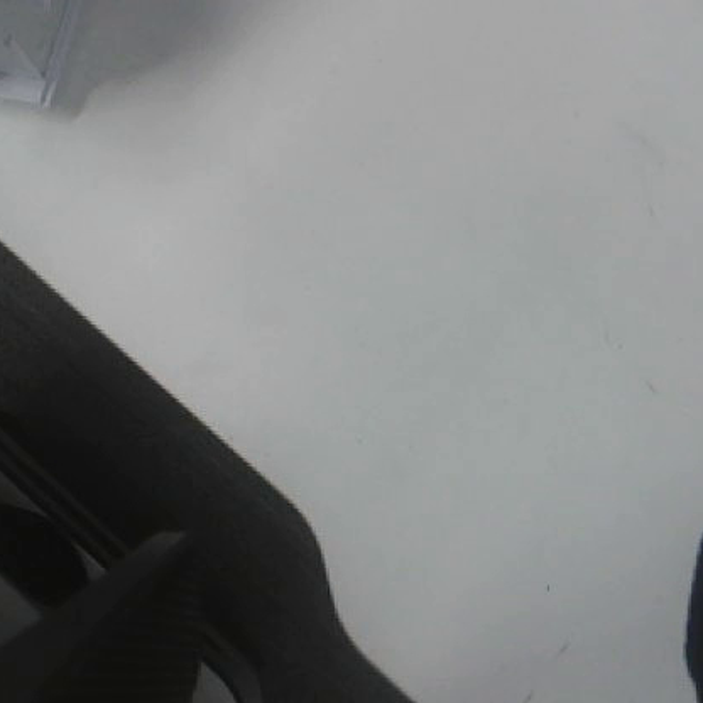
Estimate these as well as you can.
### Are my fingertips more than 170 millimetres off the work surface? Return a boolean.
true

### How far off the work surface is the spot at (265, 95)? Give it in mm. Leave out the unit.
0

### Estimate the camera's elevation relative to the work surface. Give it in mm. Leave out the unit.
355

